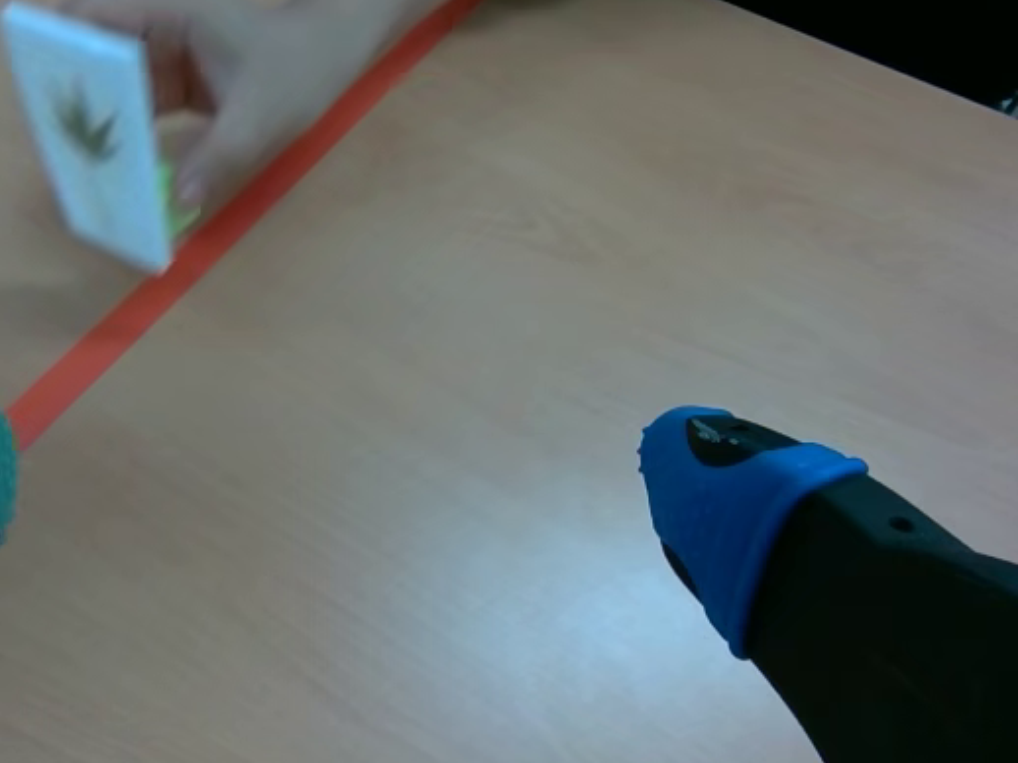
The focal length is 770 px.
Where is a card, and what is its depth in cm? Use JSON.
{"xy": [81, 75], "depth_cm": 28.1}
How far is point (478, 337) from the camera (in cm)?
37.9
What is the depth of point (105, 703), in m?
0.274
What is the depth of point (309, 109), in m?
0.356
